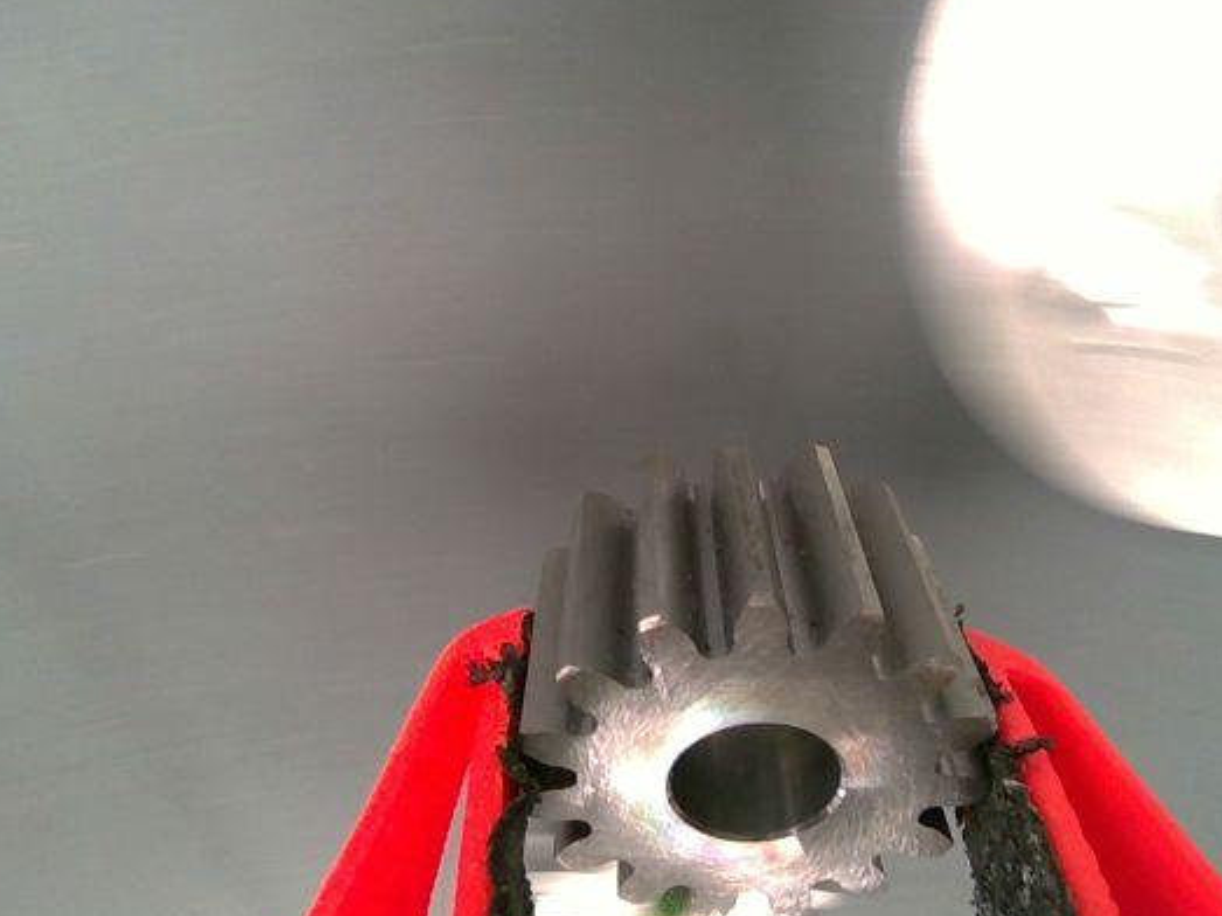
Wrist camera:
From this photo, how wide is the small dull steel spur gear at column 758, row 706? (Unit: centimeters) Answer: I'd estimate 4 cm.
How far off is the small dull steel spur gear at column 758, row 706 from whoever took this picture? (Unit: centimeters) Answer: About 8 cm from the camera.
